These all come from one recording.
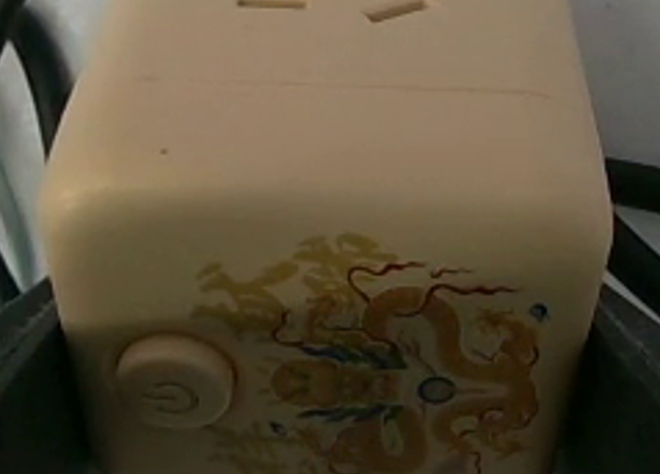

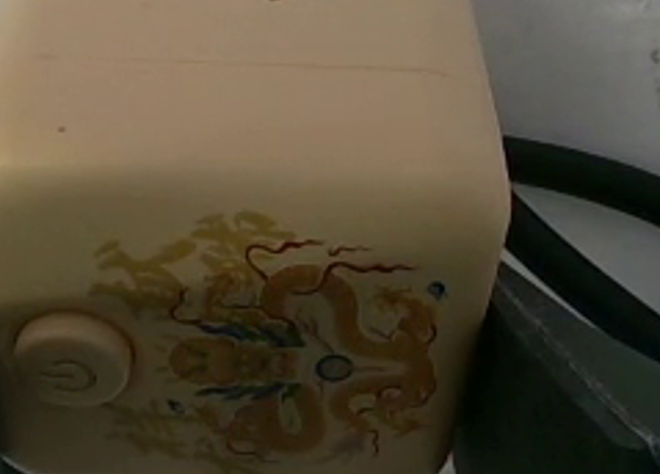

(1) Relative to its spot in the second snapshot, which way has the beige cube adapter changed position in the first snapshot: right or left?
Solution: right
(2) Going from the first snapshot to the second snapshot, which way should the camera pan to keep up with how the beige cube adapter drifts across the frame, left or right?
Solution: left
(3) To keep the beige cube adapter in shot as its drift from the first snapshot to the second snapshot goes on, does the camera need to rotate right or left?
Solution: left
